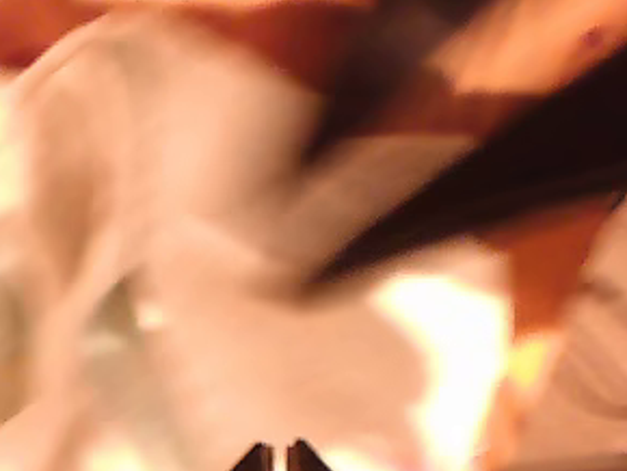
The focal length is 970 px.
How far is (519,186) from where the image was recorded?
0.361ft

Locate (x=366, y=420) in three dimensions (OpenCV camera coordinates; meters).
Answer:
(0.011, 0.037, 0.196)

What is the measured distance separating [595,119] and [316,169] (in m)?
0.043

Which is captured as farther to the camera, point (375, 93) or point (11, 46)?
point (11, 46)

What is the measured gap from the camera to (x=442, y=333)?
0.211 meters

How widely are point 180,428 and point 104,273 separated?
3.7 cm

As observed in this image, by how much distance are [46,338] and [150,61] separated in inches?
2.71

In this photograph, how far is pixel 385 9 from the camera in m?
0.118

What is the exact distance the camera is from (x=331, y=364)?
0.199 meters

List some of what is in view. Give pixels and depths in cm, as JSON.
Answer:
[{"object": "towel", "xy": [169, 316], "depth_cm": 19.6}]

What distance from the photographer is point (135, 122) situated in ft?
0.701

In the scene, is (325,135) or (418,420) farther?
(418,420)

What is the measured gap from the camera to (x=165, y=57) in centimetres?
22.4

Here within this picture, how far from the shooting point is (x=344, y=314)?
20.5 cm

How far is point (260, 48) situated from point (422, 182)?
13.8 cm

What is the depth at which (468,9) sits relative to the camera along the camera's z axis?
12.7cm

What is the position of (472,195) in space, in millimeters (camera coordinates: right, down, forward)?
(18, -5, 114)
